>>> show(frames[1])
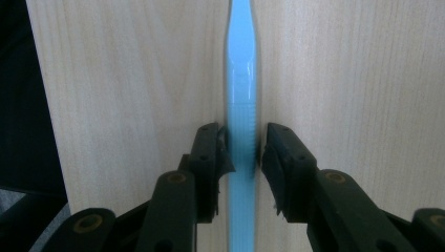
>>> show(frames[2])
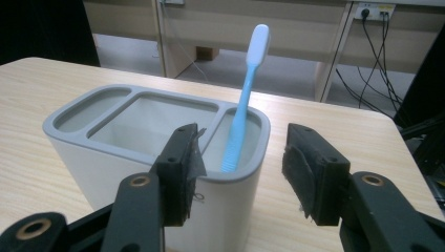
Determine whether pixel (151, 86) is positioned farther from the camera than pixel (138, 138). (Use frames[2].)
yes
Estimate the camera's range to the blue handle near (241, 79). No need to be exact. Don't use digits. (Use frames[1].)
eighty-six millimetres
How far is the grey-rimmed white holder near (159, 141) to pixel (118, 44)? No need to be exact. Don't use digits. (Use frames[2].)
two thousand seven hundred twenty-nine millimetres
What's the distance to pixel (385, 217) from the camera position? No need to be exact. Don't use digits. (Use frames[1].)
fifty-three millimetres
